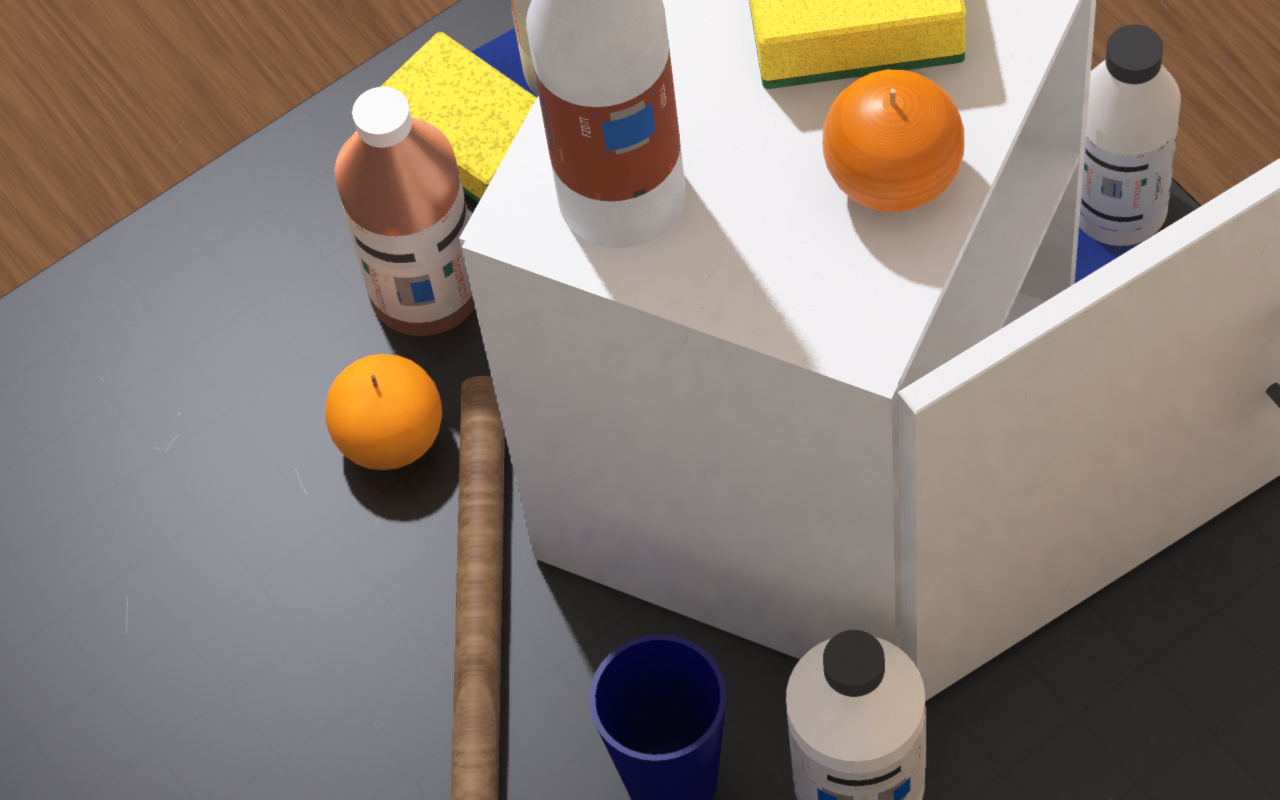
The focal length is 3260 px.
Give the depth of the bottle at pixel 1129,140 relative to the camera.
Answer:
1.77m from the camera.
Find the distance between the cup at pixel 661,717 and point 1134,240.
Answer:
It's about 0.40m.
Is the cup at pixel 661,717 nearer to the camera than point 1189,172, or the other way round?
Answer:
The cup at pixel 661,717, by the look of it.
With point 1134,240 as zero, what's the depth of point 163,98?
Answer:
Roughly 0.89m farther from the camera.
